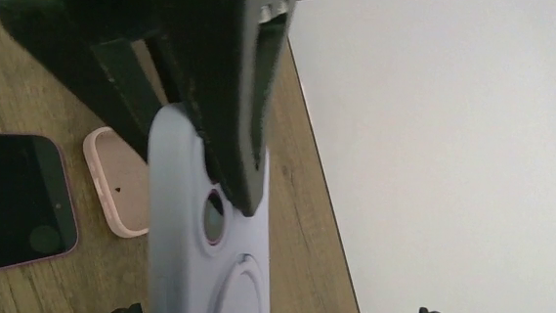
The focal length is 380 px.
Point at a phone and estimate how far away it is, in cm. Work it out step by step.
Pixel: (22, 223)
Opposite edges: (23, 135), (23, 263)
Apparent size = 263 - 135 = 128 px
Physical size: about 7.1 cm
Depth = focal length * physical size / apparent size = 380 * 7.1 / 128 = 21.1 cm
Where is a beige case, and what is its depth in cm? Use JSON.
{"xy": [118, 169], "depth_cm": 26.2}
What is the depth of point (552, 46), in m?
0.403
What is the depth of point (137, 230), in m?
0.264
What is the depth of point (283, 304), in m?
0.391
